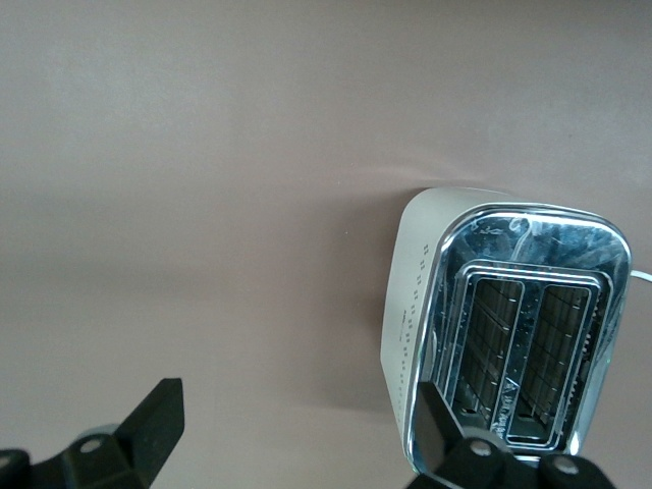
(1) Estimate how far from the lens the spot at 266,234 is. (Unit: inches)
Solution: 18.4 inches
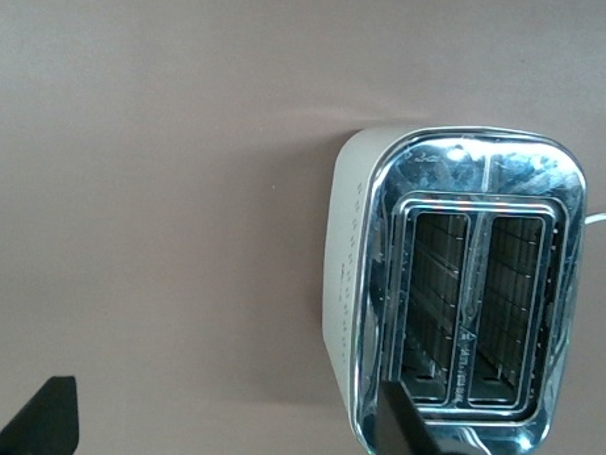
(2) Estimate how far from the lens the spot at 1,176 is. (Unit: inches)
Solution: 19.0 inches
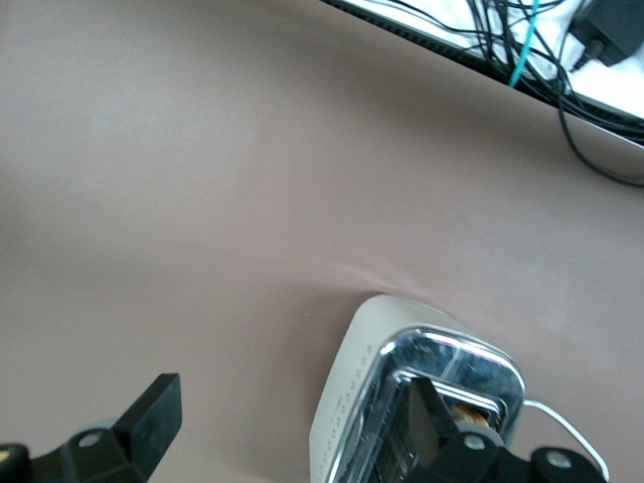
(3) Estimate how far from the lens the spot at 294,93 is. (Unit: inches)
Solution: 20.0 inches
